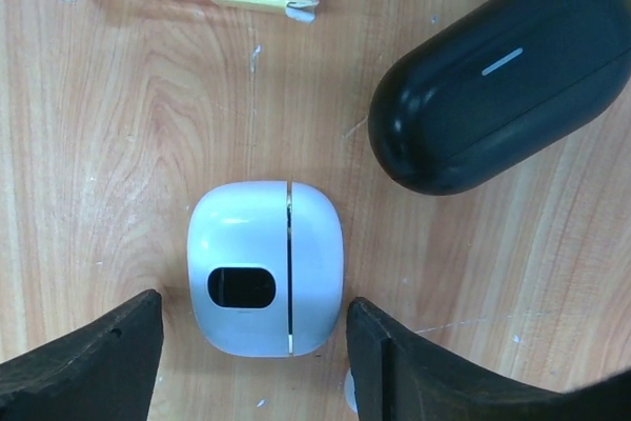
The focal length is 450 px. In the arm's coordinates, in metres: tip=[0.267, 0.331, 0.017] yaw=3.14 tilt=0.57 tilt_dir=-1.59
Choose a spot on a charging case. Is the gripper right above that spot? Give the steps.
Charging case: pixel (264, 268)
Where the gripper would land: (253, 304)
Error right in the picture ≈ 0.005 m
Error up in the picture ≈ 0.016 m
Picture right, in the arm's axes = (cos(yaw), sin(yaw)) = (cos(3.14), sin(3.14)) = (-1.000, 0.002)
Picture up, in the arm's axes = (-sin(yaw), cos(yaw)) = (-0.002, -1.000)
Move = error right × picture right + error up × picture up = 0.005 × (-1.000, 0.002) + 0.016 × (-0.002, -1.000) = (-0.005, -0.016) m
Target = tip + move = (0.267, 0.331) + (-0.005, -0.016) = (0.262, 0.315) m
Length of the move = √((-0.005)² + (-0.016)²) = 0.017 m
Lined up (within 0.02 m)? 0.017 < 0.02, so yes
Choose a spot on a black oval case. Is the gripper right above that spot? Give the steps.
Black oval case: pixel (508, 89)
Where the gripper would land: (253, 304)
Error right in the picture ≈ 0.064 m
Error up in the picture ≈ 0.065 m
Picture right, in the arm's axes = (cos(yaw), sin(yaw)) = (cos(3.14), sin(3.14)) = (-1.000, 0.002)
Picture up, in the arm's axes = (-sin(yaw), cos(yaw)) = (-0.002, -1.000)
Move = error right × picture right + error up × picture up = 0.064 × (-1.000, 0.002) + 0.065 × (-0.002, -1.000) = (-0.064, -0.065) m
Target = tip + move = (0.267, 0.331) + (-0.064, -0.065) = (0.203, 0.266) m
Length of the move = √((-0.064)² + (-0.065)²) = 0.091 m
Lined up (within 0.02 m)? 0.091 ≥ 0.02, so no
